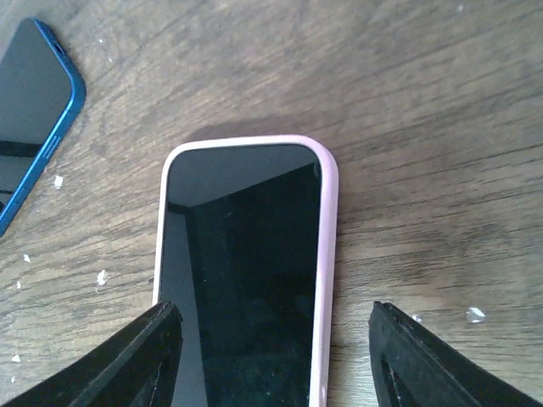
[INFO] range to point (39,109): 19cm.
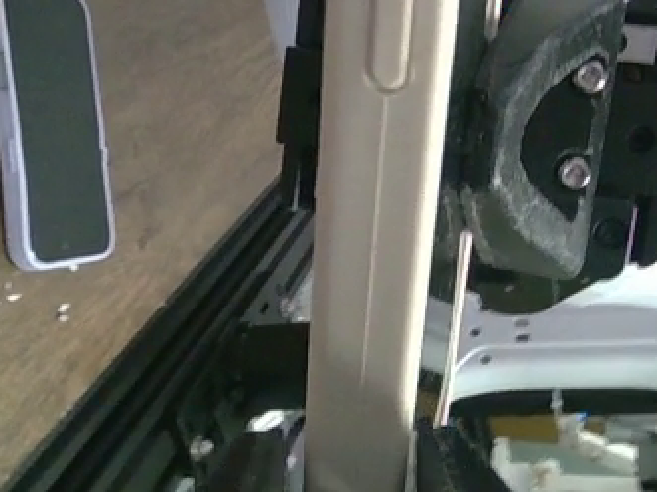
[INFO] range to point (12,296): 39cm.
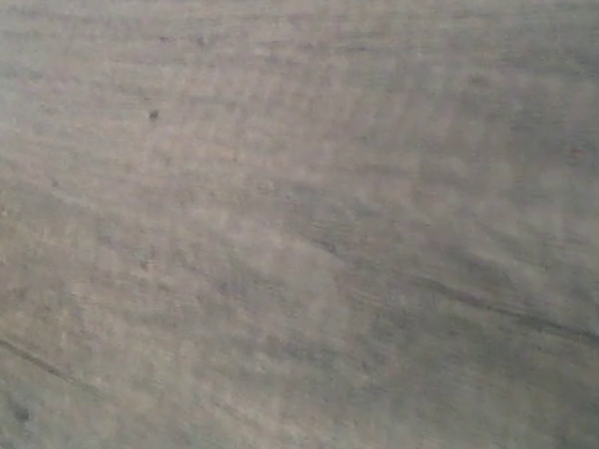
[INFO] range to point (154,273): 17cm.
